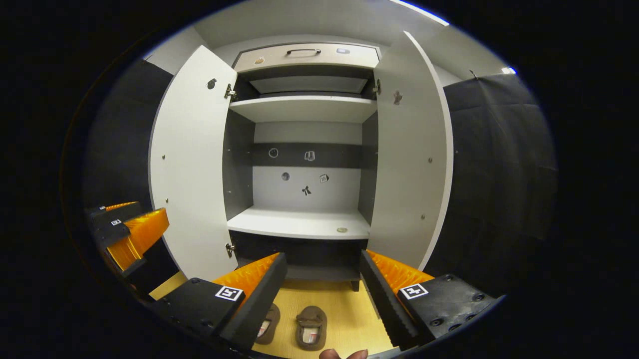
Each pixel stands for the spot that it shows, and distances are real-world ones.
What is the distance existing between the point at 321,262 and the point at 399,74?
2.402 ft

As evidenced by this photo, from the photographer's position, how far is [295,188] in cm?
72.9

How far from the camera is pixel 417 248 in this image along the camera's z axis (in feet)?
0.69

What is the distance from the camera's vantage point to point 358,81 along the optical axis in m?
0.52

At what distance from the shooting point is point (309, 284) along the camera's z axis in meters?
0.55

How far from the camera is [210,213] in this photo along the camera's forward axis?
0.36 metres

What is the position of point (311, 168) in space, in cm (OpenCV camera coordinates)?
(-3.9, -7.5, 71.7)

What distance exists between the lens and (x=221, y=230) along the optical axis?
410mm

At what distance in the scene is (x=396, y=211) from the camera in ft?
1.01

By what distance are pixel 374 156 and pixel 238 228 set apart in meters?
0.53

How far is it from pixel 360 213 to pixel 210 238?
583 millimetres

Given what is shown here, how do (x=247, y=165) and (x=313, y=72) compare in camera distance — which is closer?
(x=313, y=72)

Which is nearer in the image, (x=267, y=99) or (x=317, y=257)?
(x=267, y=99)

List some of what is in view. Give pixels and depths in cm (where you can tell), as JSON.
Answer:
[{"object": "shoe cabinet", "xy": [301, 149], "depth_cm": 70.7}, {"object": "drawer", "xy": [307, 55]}]

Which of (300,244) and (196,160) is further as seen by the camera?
(300,244)

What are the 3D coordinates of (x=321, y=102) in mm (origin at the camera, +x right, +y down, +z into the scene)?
(4, -288, 441)

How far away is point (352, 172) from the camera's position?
0.71 metres

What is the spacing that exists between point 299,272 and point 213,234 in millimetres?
329
